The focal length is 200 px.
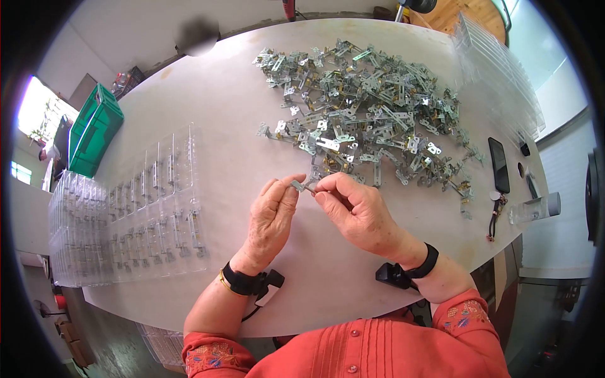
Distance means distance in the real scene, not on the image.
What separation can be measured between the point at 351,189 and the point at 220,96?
0.434 metres

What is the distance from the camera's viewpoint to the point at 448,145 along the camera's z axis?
377 mm

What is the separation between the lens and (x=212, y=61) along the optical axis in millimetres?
466

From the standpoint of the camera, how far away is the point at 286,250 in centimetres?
34.2

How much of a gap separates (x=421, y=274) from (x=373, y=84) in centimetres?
36.6

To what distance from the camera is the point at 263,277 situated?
30.0 centimetres

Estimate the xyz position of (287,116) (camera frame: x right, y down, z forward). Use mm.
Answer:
(-40, -176, 402)

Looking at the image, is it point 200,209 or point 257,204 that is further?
point 200,209

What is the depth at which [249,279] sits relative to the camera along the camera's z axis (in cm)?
28.5

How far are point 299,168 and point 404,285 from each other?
294mm

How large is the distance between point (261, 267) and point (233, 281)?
0.052 metres

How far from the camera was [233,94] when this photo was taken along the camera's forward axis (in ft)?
1.417

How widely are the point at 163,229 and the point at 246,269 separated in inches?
9.45

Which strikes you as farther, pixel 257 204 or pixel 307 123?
pixel 307 123

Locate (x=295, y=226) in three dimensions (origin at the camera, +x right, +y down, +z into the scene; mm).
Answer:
(-20, 55, 354)

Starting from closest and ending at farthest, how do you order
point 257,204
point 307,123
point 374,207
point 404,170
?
point 374,207
point 257,204
point 404,170
point 307,123

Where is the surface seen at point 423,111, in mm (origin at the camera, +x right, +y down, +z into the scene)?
(282, -204, 371)

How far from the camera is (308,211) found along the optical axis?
1.197 ft

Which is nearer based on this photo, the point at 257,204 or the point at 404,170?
the point at 257,204

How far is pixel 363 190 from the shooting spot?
0.233 metres

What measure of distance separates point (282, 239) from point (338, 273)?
13.9 centimetres

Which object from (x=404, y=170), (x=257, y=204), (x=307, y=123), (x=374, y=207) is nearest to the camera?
(x=374, y=207)

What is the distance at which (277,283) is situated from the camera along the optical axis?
11.83 inches
